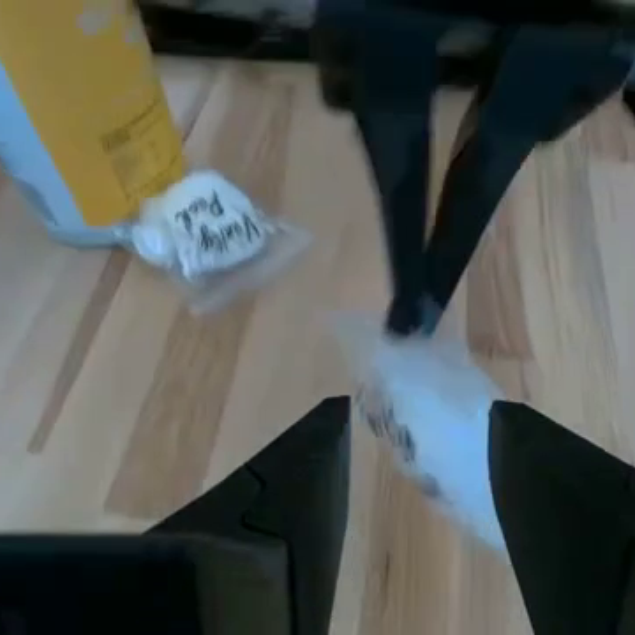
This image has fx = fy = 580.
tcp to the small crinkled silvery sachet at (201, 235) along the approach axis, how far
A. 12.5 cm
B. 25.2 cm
B. 25.2 cm

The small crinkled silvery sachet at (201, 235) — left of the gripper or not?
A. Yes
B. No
A. Yes

